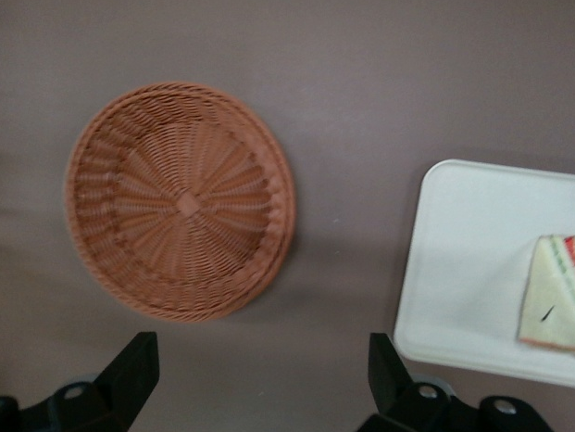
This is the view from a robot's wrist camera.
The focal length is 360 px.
The distance between the lens and the point at (551, 130) is 428 millimetres.
From the point at (451, 188) to the point at (295, 222) it is 202 millimetres.
In this image, the depth of the point at (169, 166) is roughly 475 millimetres.
The estimated distance from the point at (173, 158) to the point at (551, 130) is 471 millimetres.
